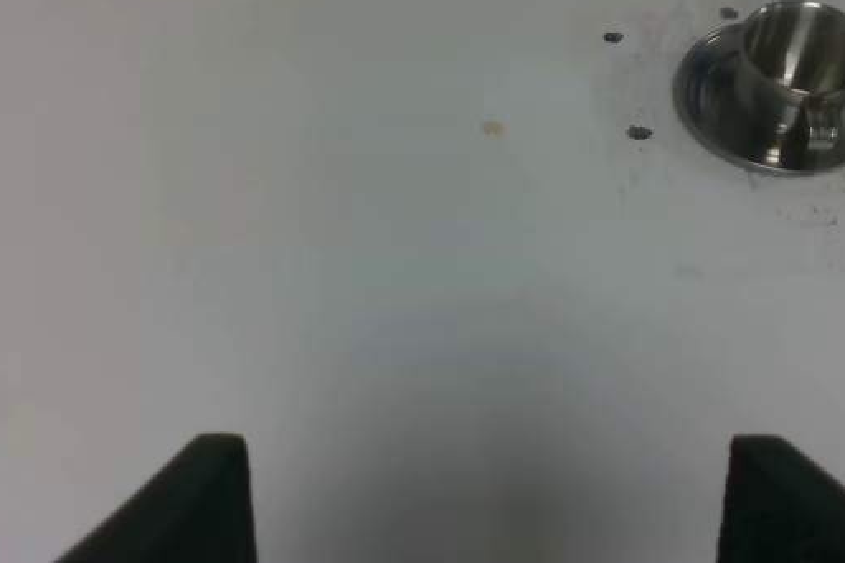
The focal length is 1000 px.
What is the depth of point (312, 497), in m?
0.370
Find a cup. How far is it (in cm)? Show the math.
Pixel: (807, 53)
Opposite edges: (794, 155), (812, 1)
Size in pixels = √((812 - 794)² + (155 - 1)²) = 155 px
Physical size ≈ 7.1 cm
Depth = focal length · physical size / size in pixels = 1000 · 7.1 / 155 = 45.8 cm
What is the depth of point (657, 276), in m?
0.425
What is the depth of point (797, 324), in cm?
41.2
